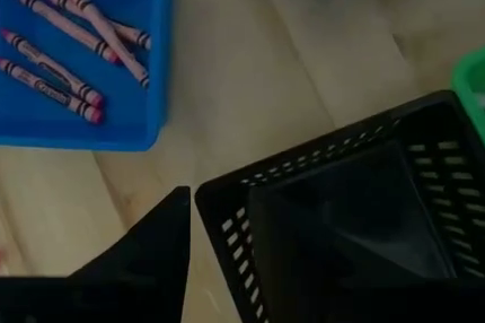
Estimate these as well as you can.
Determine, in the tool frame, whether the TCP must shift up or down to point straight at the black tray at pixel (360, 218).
down
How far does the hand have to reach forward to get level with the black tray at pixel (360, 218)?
7.3 cm
